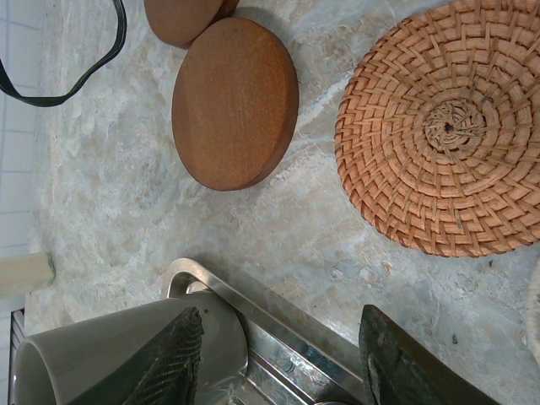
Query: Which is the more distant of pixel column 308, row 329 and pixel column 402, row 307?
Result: pixel column 308, row 329
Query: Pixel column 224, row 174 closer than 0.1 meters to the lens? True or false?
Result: false
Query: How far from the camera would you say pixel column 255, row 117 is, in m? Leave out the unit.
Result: 0.198
